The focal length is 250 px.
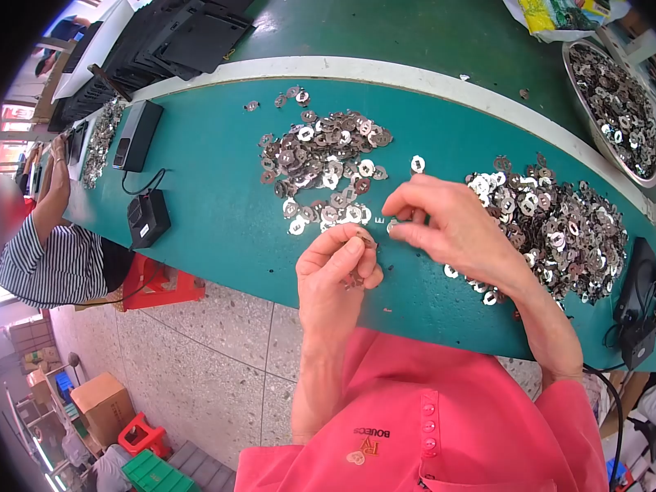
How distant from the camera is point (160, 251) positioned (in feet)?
1.145

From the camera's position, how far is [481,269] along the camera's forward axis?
168 mm

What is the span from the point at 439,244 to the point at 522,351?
8.61 inches

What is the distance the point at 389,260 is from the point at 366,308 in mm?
62

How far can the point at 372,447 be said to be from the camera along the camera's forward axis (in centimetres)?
18.5

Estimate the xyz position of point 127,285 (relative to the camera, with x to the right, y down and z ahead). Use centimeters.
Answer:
(-77.6, 12.1, 72.5)

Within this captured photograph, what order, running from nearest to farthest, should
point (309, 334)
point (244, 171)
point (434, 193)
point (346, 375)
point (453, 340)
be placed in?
point (434, 193), point (309, 334), point (453, 340), point (244, 171), point (346, 375)

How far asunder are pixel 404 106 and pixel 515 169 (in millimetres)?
156

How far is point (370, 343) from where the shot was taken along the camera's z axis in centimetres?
37.1

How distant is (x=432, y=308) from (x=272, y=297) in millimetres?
194

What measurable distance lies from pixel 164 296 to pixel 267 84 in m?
1.055

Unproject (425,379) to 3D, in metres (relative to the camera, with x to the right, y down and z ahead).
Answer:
(0.130, 0.178, 0.285)

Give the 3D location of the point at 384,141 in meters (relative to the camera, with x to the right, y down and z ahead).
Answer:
(0.061, -0.119, 0.263)

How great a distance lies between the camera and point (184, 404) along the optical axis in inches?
54.96

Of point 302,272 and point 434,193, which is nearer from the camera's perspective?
point 434,193

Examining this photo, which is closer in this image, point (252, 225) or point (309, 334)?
point (309, 334)

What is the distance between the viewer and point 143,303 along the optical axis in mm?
824

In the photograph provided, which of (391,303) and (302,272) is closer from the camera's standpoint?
(302,272)

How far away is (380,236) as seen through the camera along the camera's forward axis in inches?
10.79

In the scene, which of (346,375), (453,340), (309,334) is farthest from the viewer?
(346,375)

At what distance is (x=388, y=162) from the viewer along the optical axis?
0.267 metres

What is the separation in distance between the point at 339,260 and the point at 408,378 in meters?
0.215

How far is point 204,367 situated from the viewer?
1.279m
